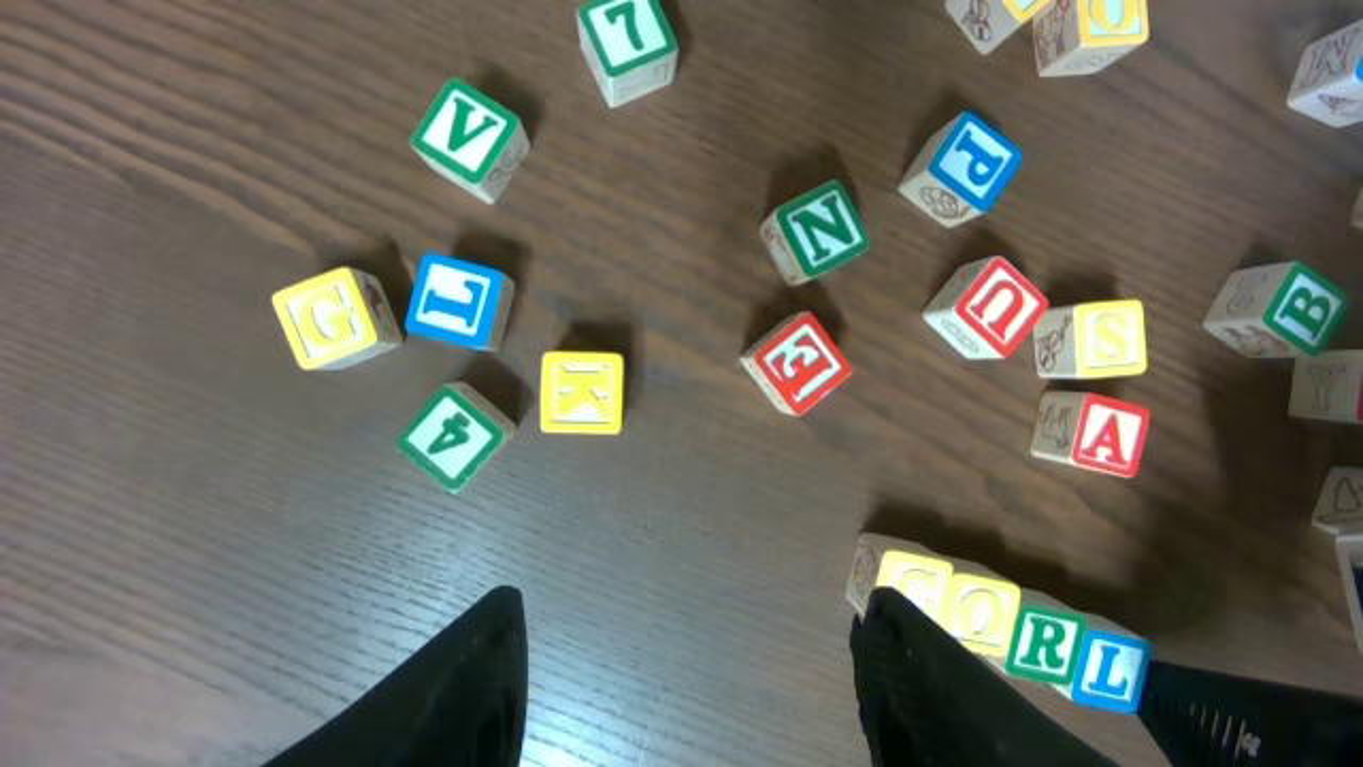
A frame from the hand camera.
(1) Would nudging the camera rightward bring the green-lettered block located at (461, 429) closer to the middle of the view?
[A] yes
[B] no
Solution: B
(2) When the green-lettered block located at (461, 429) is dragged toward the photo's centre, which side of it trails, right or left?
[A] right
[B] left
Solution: B
